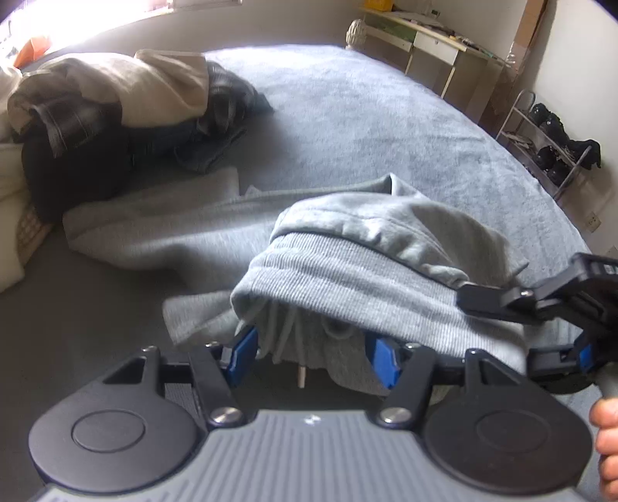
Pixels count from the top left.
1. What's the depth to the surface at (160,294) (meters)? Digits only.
0.276
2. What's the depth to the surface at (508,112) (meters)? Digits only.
1.169
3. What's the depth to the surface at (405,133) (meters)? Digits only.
0.522
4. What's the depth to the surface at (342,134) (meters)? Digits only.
0.472
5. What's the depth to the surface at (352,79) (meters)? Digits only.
0.669
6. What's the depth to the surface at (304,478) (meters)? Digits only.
0.043
